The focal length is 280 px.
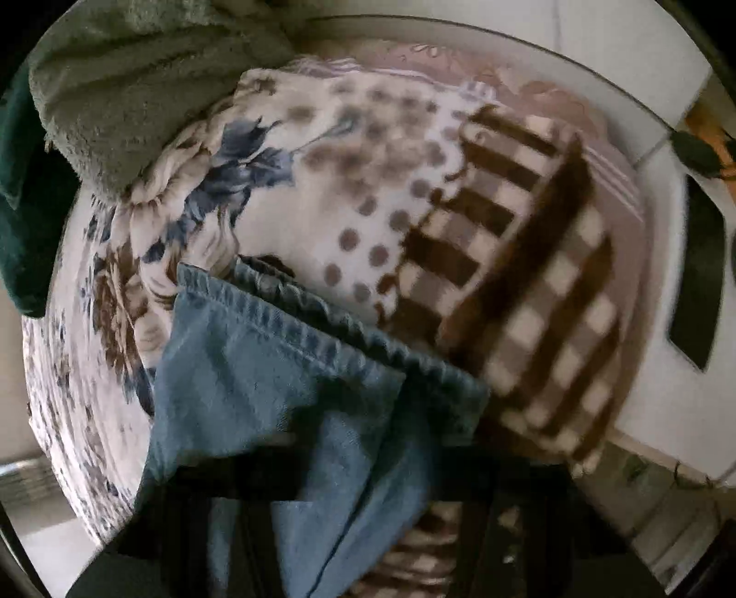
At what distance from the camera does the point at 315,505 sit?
0.277ft

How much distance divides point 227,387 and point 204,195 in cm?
10.5

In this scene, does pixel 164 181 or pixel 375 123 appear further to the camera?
pixel 164 181

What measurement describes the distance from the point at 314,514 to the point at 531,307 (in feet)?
0.36

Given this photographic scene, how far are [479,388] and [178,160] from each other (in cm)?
21.5

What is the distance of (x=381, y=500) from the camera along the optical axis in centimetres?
8.1

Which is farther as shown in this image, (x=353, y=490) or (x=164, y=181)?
(x=164, y=181)

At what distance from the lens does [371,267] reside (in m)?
0.10

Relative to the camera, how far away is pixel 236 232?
0.392 ft

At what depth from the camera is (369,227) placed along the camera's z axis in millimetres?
104

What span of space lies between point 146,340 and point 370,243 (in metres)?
0.15

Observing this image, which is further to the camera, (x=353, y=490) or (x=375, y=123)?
(x=375, y=123)

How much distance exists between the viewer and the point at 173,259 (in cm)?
13.0

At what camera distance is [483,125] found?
0.311 feet

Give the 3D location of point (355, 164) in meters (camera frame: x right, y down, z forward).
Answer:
(-0.005, -0.062, 0.108)

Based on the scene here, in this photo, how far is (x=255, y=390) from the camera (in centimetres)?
9.3

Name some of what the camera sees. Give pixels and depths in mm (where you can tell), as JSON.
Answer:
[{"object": "grey-green towel", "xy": [138, 83]}, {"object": "bedspread", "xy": [203, 193], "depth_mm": 128}, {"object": "brown checked blanket", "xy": [529, 285], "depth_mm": 90}, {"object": "pants", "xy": [295, 322], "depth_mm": 94}]

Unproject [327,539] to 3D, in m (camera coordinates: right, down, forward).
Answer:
(-0.015, 0.087, 0.081)
